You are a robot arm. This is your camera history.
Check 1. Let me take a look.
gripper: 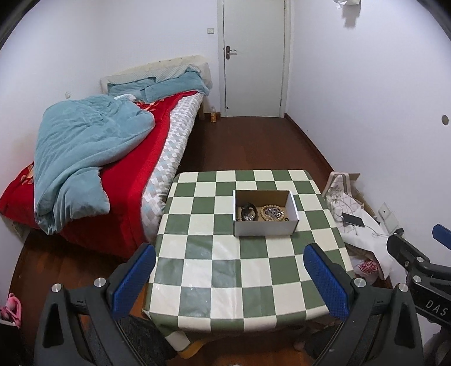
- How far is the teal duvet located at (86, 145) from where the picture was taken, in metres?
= 0.622
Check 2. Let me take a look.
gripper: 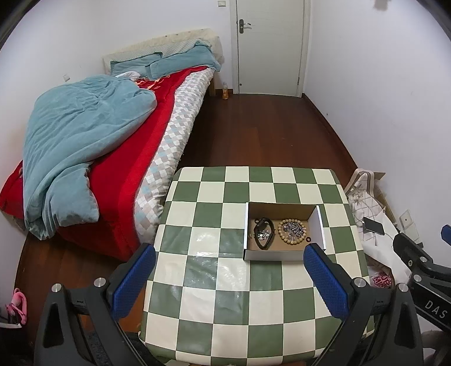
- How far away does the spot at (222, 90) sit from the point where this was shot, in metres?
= 2.168
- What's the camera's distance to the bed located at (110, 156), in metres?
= 0.599
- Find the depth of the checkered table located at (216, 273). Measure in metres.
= 0.376
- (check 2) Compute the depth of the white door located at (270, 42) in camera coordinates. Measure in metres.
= 1.632
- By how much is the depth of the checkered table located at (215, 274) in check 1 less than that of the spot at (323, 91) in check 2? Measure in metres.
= 1.137
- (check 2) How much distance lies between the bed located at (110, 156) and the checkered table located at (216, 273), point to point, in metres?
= 0.579
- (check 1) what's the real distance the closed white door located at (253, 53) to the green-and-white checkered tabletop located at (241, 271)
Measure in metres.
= 2.448
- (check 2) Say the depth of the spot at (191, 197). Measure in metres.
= 0.530
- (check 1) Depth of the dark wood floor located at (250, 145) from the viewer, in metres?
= 1.838
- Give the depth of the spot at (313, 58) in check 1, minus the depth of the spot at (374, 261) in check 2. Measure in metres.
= 0.807
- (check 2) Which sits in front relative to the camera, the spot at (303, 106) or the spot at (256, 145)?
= spot at (256, 145)
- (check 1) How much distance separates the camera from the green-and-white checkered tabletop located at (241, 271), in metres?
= 0.420
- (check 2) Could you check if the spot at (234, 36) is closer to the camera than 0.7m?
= Nope.
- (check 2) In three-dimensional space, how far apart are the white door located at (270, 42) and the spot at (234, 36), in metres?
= 0.421
